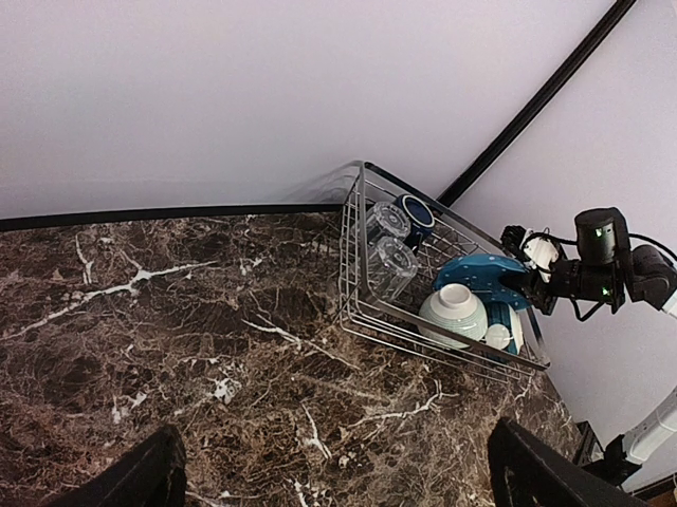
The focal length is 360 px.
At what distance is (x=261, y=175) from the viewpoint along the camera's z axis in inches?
21.42

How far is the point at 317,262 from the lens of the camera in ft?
1.84

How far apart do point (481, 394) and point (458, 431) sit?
109mm

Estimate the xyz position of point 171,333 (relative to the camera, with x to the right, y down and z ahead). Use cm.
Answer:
(-17.2, 8.6, 36.6)

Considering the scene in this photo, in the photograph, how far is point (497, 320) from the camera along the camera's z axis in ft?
1.71

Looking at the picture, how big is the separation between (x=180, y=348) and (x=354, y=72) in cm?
41.2

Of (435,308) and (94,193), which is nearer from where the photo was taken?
(94,193)

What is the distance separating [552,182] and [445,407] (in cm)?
60.6

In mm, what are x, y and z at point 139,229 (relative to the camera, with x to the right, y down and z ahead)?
(-243, -32, 421)

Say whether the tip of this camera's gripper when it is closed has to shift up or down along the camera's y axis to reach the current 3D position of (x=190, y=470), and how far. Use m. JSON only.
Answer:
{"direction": "down", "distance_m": 0.150}

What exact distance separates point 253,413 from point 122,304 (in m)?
0.18

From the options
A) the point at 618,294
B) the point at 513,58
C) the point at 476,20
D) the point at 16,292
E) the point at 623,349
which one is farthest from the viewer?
the point at 623,349

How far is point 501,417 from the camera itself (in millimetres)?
553

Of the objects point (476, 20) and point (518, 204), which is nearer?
point (476, 20)

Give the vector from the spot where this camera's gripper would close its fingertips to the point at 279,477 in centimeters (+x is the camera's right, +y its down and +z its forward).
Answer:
(-5.4, 17.6, 23.1)

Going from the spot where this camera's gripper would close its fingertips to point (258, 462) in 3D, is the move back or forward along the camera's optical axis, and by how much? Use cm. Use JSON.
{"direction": "forward", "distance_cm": 23.2}

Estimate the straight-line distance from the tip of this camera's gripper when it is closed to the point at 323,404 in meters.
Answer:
0.34

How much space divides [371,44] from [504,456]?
1.567 ft

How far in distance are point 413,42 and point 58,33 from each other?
44.2 centimetres

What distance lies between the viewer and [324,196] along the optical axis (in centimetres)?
67.6

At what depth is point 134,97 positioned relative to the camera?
0.32 m

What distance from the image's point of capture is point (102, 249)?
0.37 metres

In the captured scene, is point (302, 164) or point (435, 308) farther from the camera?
point (302, 164)

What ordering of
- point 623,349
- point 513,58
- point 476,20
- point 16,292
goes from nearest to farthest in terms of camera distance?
point 16,292 → point 476,20 → point 513,58 → point 623,349

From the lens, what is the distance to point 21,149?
0.925ft

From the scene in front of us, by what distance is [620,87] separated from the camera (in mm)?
589

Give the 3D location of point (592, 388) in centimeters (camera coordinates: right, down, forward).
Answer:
(66.0, 33.4, 70.1)
